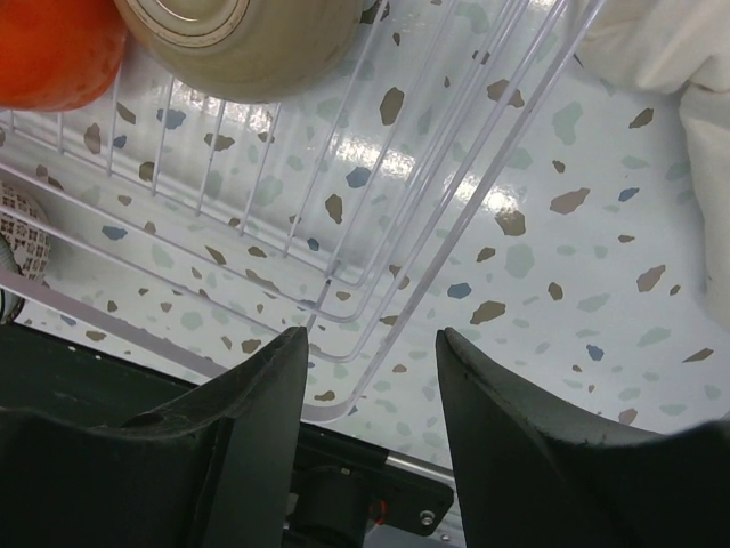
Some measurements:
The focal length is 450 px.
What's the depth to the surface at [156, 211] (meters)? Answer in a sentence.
From the lens, the surface at [156, 211] is about 0.308 m away.
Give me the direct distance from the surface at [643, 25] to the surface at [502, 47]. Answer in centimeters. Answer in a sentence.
The surface at [643, 25] and the surface at [502, 47] sit about 7.3 cm from each other.
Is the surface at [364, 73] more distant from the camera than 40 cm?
No.
